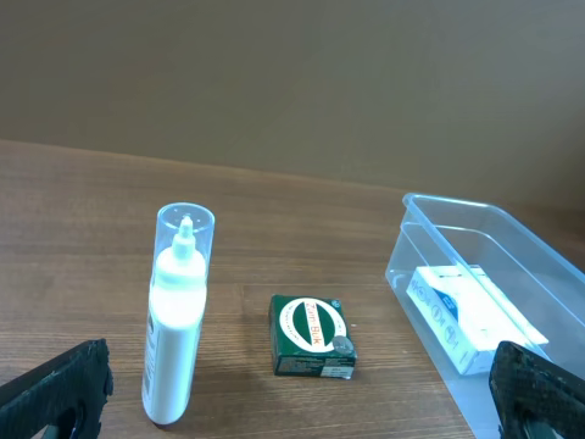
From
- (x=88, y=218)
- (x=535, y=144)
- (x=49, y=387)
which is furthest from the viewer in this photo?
(x=535, y=144)

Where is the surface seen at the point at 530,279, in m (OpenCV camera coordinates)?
(0.239, 0.061, 0.388)

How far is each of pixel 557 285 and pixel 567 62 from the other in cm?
45.2

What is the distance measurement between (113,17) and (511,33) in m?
0.550

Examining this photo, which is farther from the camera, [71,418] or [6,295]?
[6,295]

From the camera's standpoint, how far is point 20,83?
49.6 centimetres

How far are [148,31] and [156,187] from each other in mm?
193

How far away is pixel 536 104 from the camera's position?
2.134ft

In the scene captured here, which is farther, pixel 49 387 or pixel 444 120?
pixel 444 120

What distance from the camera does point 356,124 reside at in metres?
0.611

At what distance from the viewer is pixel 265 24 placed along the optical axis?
512mm

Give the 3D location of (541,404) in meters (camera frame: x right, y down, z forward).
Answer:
(0.048, 0.036, 0.074)

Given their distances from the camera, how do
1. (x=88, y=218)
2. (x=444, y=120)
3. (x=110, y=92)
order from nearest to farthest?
(x=88, y=218) → (x=110, y=92) → (x=444, y=120)

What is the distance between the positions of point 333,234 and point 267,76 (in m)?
0.238

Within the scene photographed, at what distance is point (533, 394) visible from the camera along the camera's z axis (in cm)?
7.7

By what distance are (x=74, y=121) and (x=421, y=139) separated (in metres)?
0.515

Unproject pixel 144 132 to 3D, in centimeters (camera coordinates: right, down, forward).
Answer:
(-20.7, -12.2, 55.8)

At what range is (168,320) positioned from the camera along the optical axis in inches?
8.09

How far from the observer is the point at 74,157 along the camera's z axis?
1.731 feet

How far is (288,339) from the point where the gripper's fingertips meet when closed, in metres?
0.215

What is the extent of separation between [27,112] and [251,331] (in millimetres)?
426

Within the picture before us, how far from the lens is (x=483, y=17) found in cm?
55.6

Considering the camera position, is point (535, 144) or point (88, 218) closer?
point (88, 218)

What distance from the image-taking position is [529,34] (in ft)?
1.910

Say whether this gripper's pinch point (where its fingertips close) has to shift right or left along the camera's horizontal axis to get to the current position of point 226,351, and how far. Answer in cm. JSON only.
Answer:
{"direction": "left", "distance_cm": 5.4}

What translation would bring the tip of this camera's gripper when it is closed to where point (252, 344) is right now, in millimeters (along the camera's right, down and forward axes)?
(-34, 68, 229)

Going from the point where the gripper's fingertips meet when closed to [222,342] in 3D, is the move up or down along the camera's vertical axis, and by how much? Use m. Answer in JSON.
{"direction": "down", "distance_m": 0.064}
